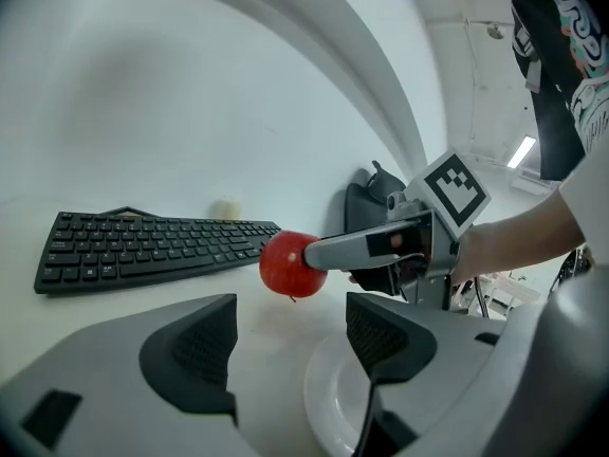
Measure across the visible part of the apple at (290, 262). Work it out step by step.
True size ≈ 7.0 cm
Edge pixels: (283, 230), (298, 297)
Apparent size = sqrt((298 - 283)^2 + (297 - 230)^2) = 69 px
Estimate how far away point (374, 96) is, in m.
0.658
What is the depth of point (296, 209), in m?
0.565
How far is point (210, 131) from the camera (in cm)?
32.4
